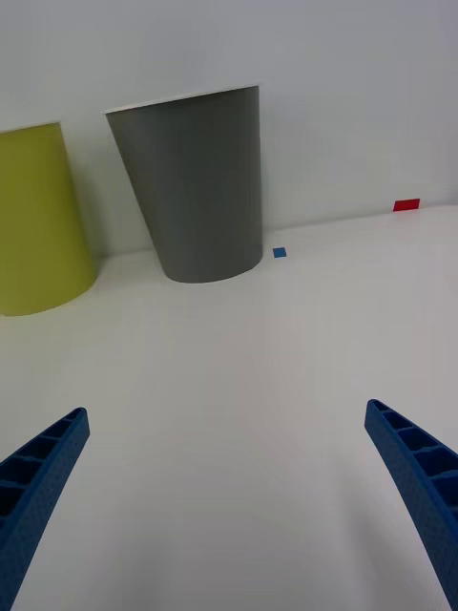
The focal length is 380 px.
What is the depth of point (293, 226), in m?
0.673
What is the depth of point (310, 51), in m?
0.532
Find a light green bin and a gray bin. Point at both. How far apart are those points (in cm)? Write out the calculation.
Light green bin: at (37, 225), depth ≈ 47.7 cm
Gray bin: at (201, 180), depth ≈ 45.2 cm
Difference in the image plane ≈ 21.8 cm
Depth difference = 47.7 - 45.2 = 2.5 cm
Straight-line distance = sqrt(difference in the image plane^2 + depth difference^2) = sqrt(21.8^2 + 2.5^2) = 21.9 cm
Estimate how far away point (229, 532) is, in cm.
22.0
